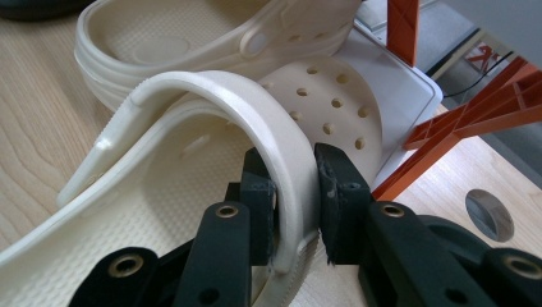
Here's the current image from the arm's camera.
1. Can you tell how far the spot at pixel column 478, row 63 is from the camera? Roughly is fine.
1.72 metres
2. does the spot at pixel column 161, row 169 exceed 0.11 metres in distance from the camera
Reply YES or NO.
YES
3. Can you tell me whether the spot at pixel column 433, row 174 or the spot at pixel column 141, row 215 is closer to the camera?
the spot at pixel column 141, row 215
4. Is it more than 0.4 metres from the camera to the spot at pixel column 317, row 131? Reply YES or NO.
NO
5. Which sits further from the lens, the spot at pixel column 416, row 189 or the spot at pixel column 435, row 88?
the spot at pixel column 435, row 88
